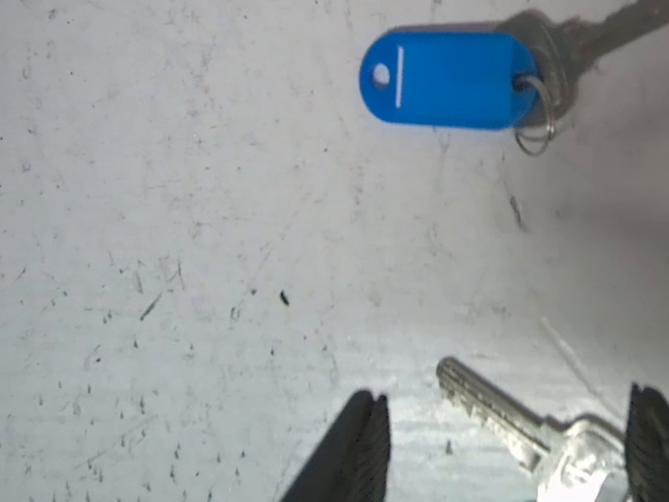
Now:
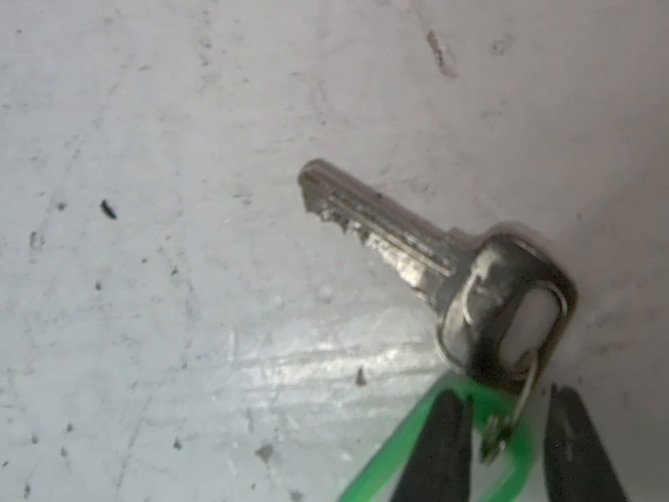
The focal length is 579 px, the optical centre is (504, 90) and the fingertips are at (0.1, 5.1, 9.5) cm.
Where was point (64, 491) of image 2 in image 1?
out of view
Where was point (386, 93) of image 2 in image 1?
[479, 237]
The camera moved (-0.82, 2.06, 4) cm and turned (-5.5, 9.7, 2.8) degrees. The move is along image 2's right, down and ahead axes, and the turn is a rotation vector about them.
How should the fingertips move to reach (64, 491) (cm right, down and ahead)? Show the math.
Match in image 1: out of view, so can't triangulate
Depth by eye: about 12.0 cm
Right of the camera: about -9.1 cm
Down from the camera: about 7.8 cm
Offset = (right, down, depth) - fingertips = (-9.1, 7.8, 12.0) - (0.1, 5.1, 9.5) = (-9.2, 2.7, 2.5) cm
Would closing now pinch that exact spot? no
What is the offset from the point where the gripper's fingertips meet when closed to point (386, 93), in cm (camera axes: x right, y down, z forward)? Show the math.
Match in image 1: (479, 237)
Lens distortion: small, but non-square pixels can throw off triangulation
Depth by eye: about 10.3 cm
Right of the camera = (x - centre x) * depth / focal length = (386 - 504) * 10.3 / 579 = -2.1 cm
Down from the camera = (y - centre y) * depth / focal length = (93 - 90) * 10.3 / 579 = 0.1 cm
Offset = (right, down, depth) - fingertips = (-2.1, 0.1, 10.3) - (0.1, 5.1, 9.5) = (-2.2, -5.0, 0.8) cm
Would closing now pinch that exact spot? no
